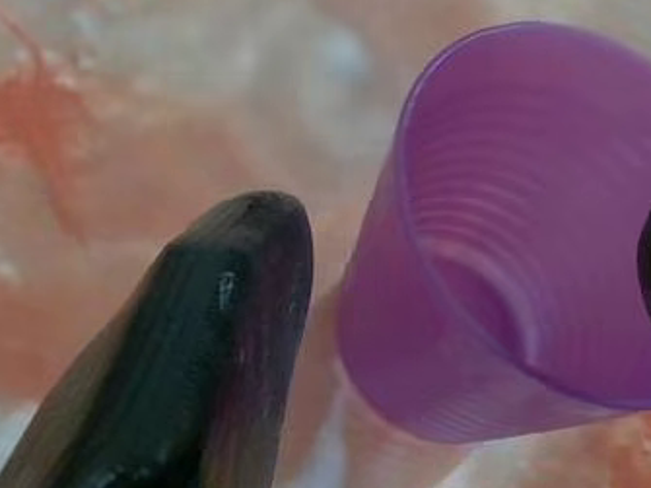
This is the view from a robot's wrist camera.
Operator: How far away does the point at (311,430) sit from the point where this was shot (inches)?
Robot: 7.4 inches
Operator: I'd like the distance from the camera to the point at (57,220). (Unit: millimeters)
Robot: 195 millimeters
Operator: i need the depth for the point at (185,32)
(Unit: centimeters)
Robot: 22.7 centimeters
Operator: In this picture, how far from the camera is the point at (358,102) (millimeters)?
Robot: 231 millimeters
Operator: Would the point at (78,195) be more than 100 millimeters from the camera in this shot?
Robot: yep
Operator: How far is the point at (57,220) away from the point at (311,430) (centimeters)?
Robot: 7.9 centimeters
